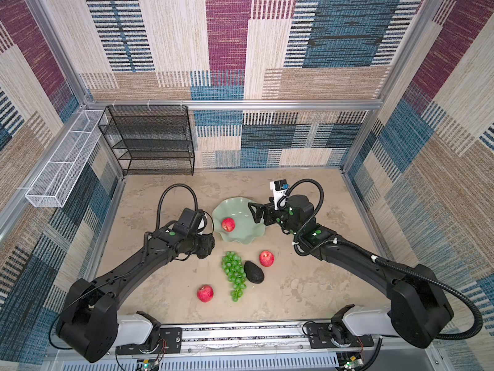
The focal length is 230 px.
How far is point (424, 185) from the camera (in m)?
0.780
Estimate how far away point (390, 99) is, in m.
0.929
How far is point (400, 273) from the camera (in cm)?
45.7
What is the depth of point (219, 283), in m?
0.871
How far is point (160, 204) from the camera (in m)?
0.720
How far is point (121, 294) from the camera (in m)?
0.525
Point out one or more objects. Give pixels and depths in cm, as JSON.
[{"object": "green grape bunch", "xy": [233, 266], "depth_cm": 86.8}, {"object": "black wire shelf rack", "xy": [146, 140], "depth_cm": 112.9}]
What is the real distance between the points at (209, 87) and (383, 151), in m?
0.765
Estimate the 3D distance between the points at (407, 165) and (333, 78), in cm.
42.3
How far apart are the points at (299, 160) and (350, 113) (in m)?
0.317
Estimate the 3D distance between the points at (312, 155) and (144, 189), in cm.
87.8
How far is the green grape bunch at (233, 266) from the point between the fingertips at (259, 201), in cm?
26.3
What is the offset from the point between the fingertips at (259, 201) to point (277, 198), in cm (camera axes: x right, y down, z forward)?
4.1, -1.2, -10.6
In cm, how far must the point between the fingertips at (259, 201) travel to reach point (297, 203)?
21.1
